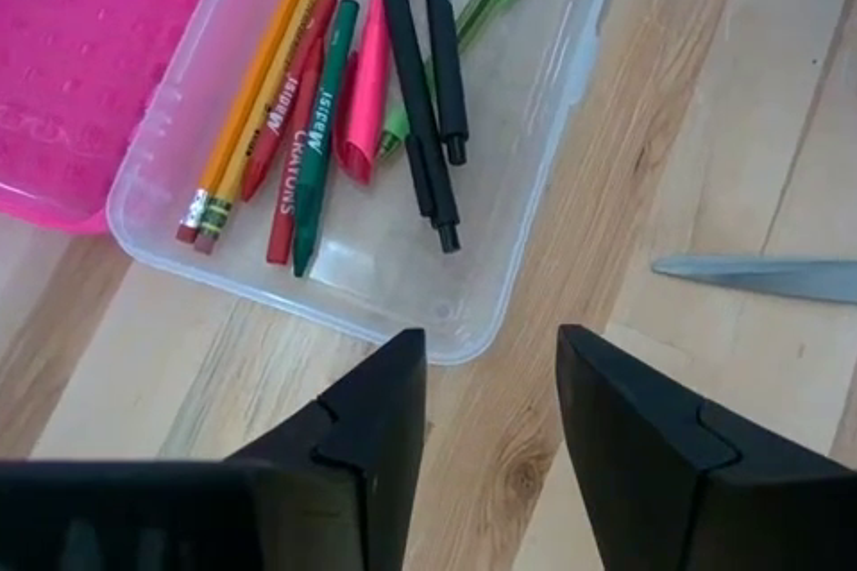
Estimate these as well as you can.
How far is it from the fingertips to the yellow pencil near (217, 212)? Answer: Around 143 millimetres, I'd say.
what move, relative to the hand itself, reaches the black pen near (444, 86) Answer: About 10 millimetres left, 41 millimetres up and 118 millimetres forward.
Vertically, in the tool's frame, how far is it from the tool tip's line to the pink pen near (373, 76)? Answer: A correction of 44 millimetres up.
How much left-right adjustment before the fingers are lined up with the pink pen near (373, 76)? Answer: For the pink pen near (373, 76): 37 millimetres left.
How far must you still advance to be level with the pink pen near (373, 76)? Answer: The pink pen near (373, 76): 131 millimetres.
